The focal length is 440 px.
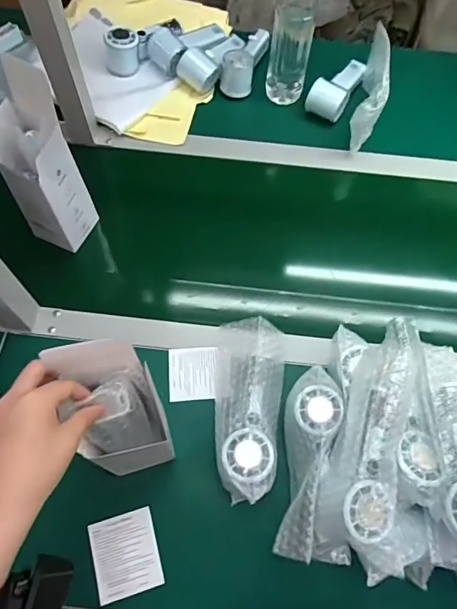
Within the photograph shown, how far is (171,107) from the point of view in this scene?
2.536 feet

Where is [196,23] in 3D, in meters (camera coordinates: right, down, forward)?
(-0.060, -0.527, 0.830)

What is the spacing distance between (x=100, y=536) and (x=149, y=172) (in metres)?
0.727

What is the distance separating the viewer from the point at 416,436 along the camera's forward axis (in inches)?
17.99

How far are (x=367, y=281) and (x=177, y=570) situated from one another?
2.824ft

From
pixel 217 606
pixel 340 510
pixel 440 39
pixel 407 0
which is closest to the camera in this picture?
pixel 340 510

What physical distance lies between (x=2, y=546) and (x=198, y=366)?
1.067 feet

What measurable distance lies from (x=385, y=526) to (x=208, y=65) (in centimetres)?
73.3

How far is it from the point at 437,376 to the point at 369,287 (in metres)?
0.680

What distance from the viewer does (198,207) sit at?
44.41 inches

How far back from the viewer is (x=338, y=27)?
5.036ft

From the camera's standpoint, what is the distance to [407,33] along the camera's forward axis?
1490 mm

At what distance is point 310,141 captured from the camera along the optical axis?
0.807 meters

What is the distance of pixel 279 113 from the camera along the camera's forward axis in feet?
2.665

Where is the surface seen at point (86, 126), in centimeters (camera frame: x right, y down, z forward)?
(-22.7, -28.4, 70.6)

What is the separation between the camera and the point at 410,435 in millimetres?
455

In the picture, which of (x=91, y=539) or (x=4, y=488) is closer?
(x=4, y=488)

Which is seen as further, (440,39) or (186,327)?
(440,39)

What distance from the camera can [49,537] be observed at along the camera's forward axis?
1.568 feet

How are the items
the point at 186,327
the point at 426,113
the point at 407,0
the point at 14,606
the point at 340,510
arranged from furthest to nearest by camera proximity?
the point at 407,0 → the point at 426,113 → the point at 186,327 → the point at 340,510 → the point at 14,606

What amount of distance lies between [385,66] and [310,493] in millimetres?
636

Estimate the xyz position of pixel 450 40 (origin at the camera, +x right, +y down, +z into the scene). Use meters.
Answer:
(0.650, -0.771, 1.293)
